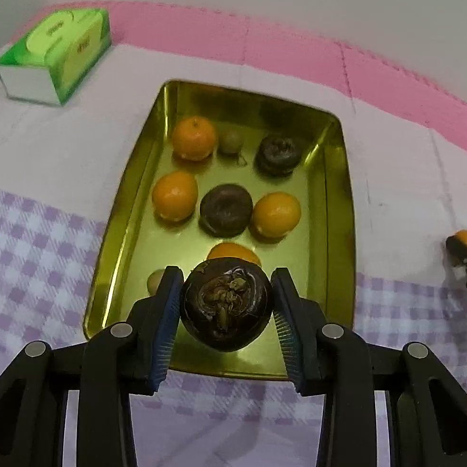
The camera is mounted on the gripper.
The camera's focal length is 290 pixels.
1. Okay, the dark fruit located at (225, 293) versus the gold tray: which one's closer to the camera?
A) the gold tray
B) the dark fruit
B)
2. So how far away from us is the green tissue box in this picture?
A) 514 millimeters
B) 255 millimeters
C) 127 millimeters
B)
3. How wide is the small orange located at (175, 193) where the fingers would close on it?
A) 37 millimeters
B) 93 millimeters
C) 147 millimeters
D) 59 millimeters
A)
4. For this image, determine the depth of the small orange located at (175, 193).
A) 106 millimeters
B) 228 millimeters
B)
